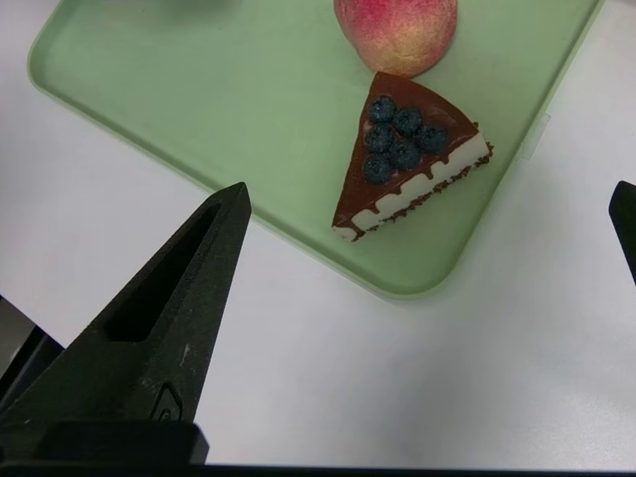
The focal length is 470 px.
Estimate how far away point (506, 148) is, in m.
0.28
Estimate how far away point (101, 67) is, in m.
0.37
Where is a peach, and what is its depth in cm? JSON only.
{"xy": [395, 1], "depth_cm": 24.4}
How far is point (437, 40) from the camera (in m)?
0.27
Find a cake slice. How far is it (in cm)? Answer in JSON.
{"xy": [421, 144], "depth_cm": 24.2}
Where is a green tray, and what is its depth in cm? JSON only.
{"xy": [194, 53], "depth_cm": 34.8}
